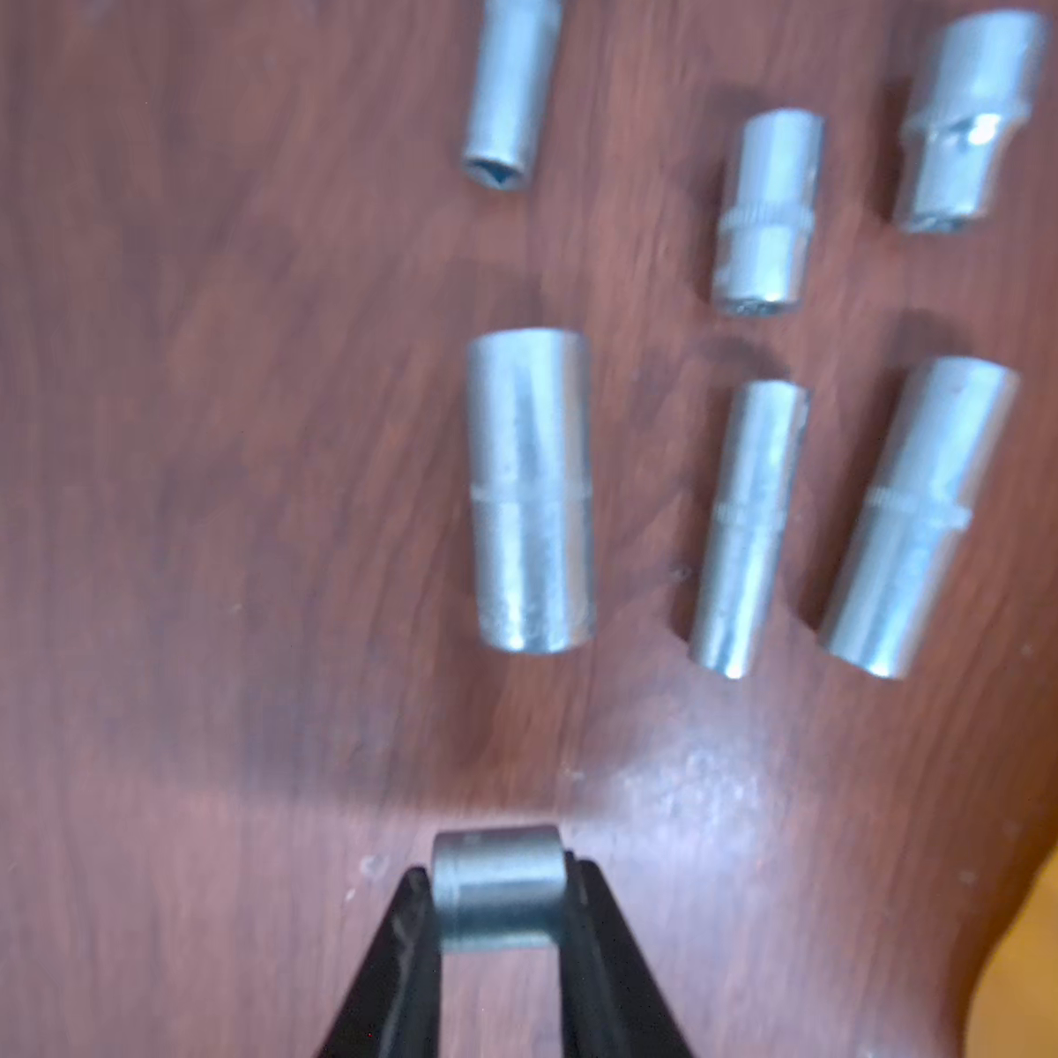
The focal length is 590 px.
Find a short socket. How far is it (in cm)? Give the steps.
Location: (766, 226)
Endpoints: (723, 208), (814, 217)
Size in the image = sqrt((814 - 723)^2 + (217 - 208)^2) = 91 px
True size ≈ 1.3 cm
Depth = focal length * true size / size in the image = 590 * 1.3 / 91 = 8.4 cm
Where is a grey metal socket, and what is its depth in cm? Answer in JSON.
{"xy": [972, 97], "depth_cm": 8.3}
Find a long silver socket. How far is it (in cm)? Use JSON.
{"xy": [960, 391], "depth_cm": 9.0}
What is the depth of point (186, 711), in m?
0.12
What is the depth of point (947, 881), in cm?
11.7
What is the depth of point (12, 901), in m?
0.13
